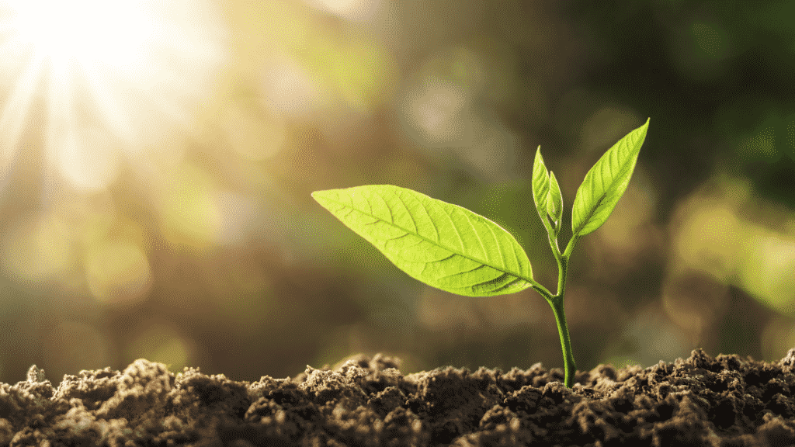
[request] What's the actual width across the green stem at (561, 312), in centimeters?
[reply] 0.3 cm
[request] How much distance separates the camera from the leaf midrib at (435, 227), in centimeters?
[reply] 13.8 cm
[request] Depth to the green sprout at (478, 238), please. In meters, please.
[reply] 0.139 m
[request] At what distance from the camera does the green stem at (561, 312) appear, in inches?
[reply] 5.6 in
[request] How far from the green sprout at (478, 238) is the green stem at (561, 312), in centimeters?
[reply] 2.9 cm
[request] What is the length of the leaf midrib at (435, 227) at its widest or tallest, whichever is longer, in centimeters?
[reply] 5.4 cm
